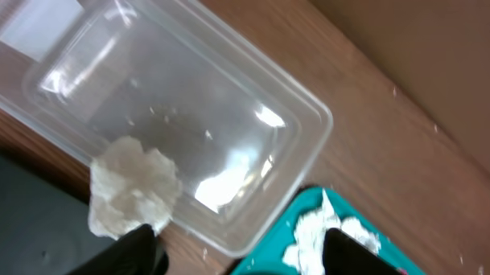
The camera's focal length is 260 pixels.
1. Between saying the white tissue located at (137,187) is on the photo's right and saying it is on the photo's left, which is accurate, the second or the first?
the second
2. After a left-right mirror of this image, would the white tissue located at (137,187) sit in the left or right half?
right
